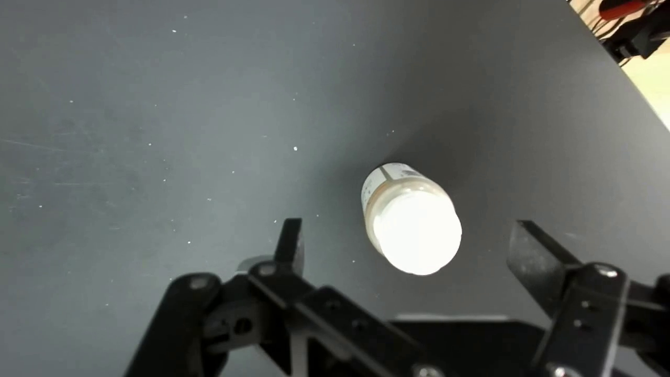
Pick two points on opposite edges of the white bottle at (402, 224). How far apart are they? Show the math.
True size ≈ 4.8 cm
Opposite edges: (377, 250), (440, 187)
Apparent size = √((440 - 377)² + (250 - 187)²) = 89 px
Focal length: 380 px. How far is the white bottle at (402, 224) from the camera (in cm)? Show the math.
Distance = focal length · true size / apparent size = 380 · 4.8 / 89 = 20.5 cm
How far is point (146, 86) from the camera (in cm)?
28.9
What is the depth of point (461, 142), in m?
0.292
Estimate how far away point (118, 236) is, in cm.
31.4
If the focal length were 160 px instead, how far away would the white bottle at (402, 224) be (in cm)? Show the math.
Distance = focal length · true size / apparent size = 160 · 4.8 / 89 = 8.6 cm
